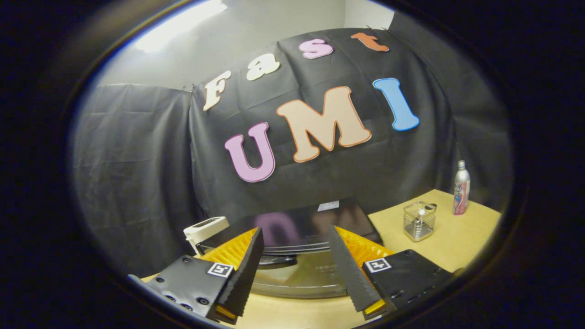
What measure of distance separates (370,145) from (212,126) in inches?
36.36

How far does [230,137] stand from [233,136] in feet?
0.09

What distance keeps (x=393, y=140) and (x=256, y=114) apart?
2.209ft

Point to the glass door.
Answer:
(301,278)

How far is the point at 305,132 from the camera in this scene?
0.64 metres

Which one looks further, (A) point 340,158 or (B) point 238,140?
(B) point 238,140

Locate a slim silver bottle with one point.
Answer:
(461, 187)

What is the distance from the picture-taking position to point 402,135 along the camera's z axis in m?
0.52

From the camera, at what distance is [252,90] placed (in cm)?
71.1

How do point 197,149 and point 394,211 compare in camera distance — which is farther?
point 197,149

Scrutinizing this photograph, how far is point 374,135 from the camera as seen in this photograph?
0.56 meters

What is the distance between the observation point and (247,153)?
29.78 inches

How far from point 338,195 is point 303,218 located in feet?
1.20

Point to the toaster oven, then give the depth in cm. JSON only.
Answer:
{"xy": [311, 219], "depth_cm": 29.2}

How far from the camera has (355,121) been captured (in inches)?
22.46

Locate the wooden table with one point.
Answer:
(457, 242)

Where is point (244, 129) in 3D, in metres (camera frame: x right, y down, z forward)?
(-0.276, -0.252, 0.744)

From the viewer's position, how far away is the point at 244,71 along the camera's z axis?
2.364ft

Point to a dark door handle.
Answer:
(274,261)

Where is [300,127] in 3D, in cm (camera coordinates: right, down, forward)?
(1.7, -21.8, 64.2)

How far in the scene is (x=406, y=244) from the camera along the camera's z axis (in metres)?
0.28

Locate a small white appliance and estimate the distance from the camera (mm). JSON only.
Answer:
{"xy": [205, 228], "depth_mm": 474}

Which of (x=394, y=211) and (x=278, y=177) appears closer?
(x=394, y=211)
